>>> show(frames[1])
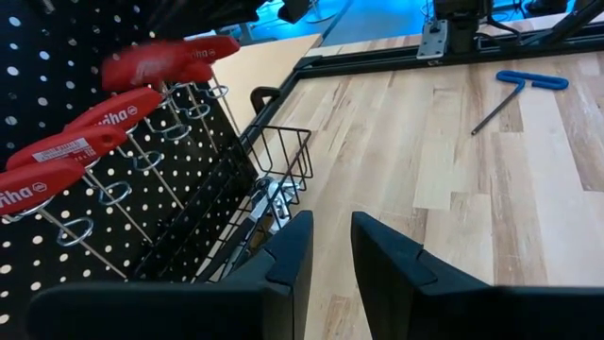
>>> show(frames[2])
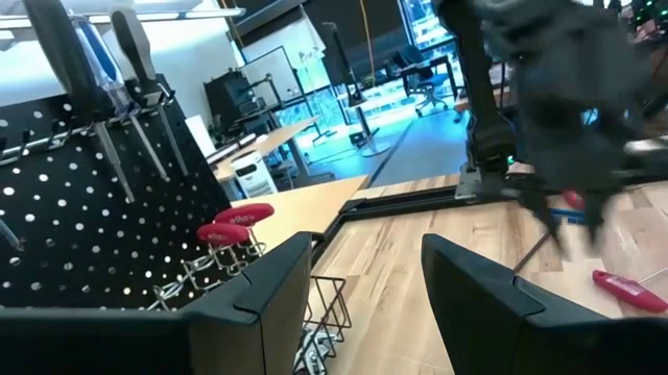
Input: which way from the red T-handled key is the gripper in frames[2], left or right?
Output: Left.
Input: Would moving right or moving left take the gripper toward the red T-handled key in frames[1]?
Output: Left.
